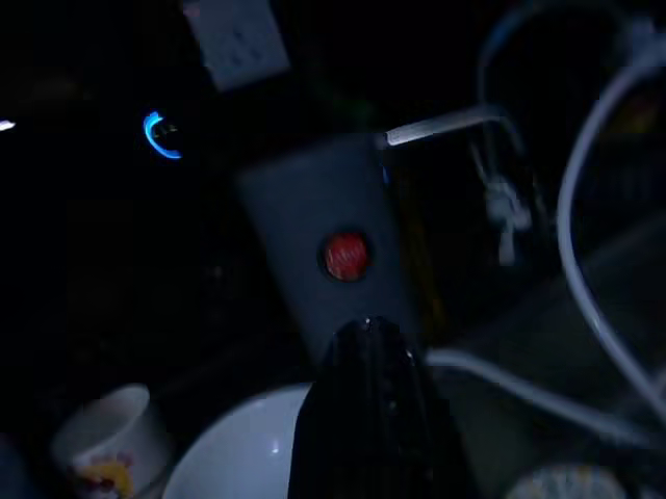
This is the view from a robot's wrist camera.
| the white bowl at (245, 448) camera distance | 0.340 m. |
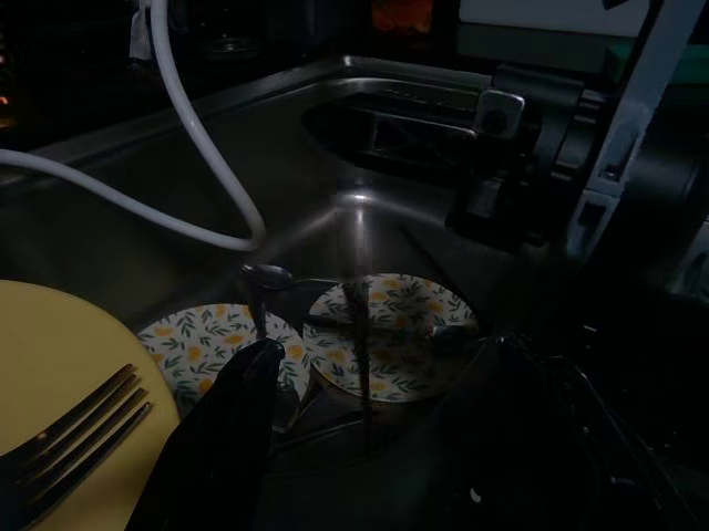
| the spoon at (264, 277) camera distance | 0.527 m. |
